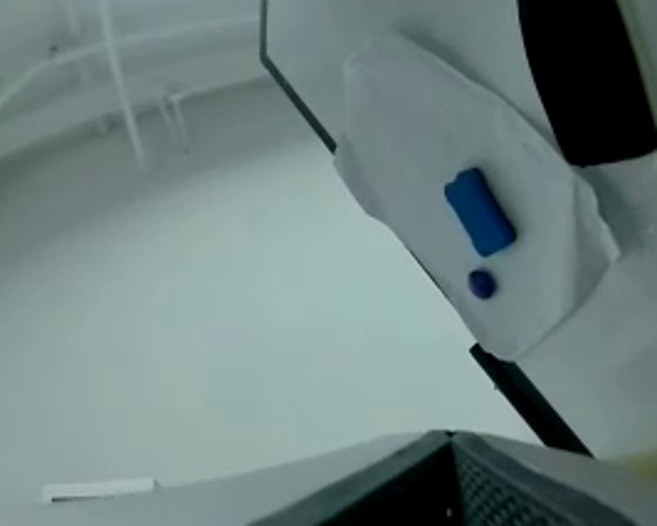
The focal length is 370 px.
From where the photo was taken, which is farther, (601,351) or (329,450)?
(329,450)

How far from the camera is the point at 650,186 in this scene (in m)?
0.151

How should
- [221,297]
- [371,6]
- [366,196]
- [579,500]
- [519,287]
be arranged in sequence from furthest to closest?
[221,297] → [366,196] → [371,6] → [519,287] → [579,500]

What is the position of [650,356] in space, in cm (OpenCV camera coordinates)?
(21.2, 6.8, 18.6)

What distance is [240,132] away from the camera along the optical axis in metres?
2.294

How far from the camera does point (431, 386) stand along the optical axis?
1598 mm

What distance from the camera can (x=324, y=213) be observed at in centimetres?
203.5

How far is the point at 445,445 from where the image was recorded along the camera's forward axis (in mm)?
98

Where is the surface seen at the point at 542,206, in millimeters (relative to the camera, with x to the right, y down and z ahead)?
(145, -40, 226)

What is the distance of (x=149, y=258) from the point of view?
188.0cm

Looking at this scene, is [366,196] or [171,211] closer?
[366,196]

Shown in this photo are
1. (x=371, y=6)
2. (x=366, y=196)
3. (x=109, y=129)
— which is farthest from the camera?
(x=109, y=129)

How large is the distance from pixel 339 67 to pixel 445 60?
0.178 meters

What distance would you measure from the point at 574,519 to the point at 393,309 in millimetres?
1757

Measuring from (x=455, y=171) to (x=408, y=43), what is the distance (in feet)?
0.374

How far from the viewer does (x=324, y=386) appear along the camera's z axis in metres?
1.602

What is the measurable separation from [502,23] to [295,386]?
1.584 m

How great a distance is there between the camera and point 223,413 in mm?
1549

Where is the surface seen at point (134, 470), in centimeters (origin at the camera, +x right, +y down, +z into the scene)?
(-83.1, 82.5, 144.1)

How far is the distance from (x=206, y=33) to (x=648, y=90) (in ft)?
7.804

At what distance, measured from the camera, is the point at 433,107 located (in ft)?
0.930

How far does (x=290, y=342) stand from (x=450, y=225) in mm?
1447
